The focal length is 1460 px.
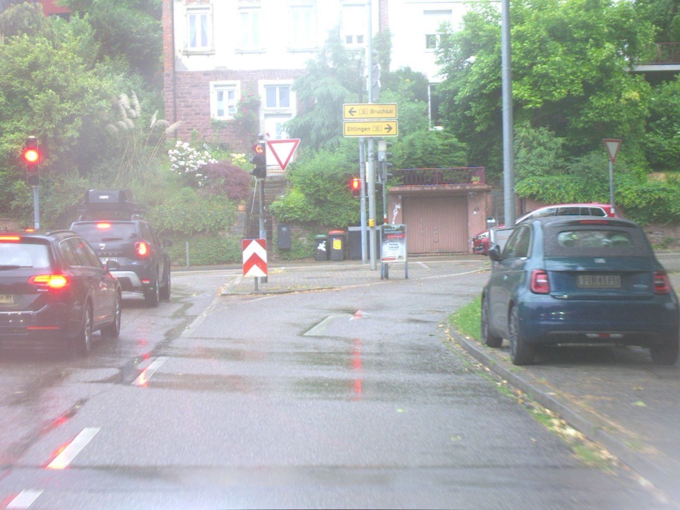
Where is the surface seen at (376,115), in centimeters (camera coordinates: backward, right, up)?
(-3753, 93, 356)

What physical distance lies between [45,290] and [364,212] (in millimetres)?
36254

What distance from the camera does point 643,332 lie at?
46.8 ft

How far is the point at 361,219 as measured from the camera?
51735 mm

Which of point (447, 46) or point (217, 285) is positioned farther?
point (447, 46)

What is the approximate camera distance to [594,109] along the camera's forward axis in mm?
52980

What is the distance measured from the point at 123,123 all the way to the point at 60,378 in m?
38.0

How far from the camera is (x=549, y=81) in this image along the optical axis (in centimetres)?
5247

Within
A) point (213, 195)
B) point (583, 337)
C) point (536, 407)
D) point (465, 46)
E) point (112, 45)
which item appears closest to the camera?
point (536, 407)

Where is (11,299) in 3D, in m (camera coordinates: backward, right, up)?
(-15.73, -3.56, -0.48)

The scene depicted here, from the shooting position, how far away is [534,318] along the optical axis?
14455 millimetres

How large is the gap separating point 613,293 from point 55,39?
158ft

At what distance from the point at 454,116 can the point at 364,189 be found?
29.8 feet

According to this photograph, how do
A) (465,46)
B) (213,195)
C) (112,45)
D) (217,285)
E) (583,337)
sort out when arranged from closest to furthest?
(583,337)
(217,285)
(213,195)
(465,46)
(112,45)

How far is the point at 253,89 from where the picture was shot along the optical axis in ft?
195

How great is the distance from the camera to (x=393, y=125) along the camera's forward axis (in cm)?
3749

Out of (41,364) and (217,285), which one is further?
(217,285)

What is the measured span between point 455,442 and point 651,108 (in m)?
45.1

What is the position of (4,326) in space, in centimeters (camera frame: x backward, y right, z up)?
(-1566, -361, -76)

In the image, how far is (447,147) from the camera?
5324 centimetres

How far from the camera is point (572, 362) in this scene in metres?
14.8

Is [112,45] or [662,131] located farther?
[112,45]

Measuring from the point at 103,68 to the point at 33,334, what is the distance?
129 feet
